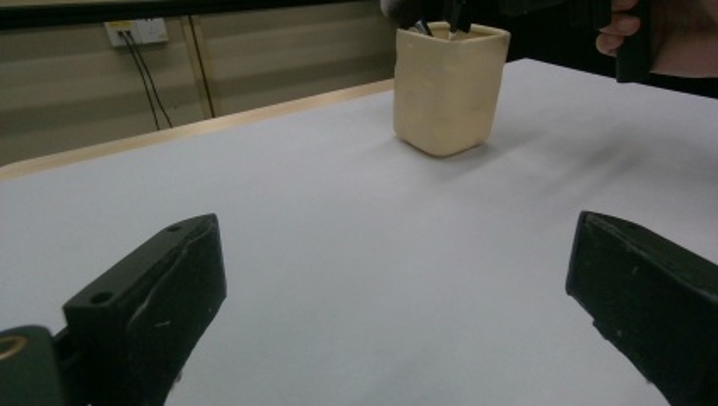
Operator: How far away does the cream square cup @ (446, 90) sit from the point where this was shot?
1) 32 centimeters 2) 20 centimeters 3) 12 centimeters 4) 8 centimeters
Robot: 1
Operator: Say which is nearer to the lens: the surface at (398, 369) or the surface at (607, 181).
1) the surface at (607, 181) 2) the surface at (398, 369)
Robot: 2
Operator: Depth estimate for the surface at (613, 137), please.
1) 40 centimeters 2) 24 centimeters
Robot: 1
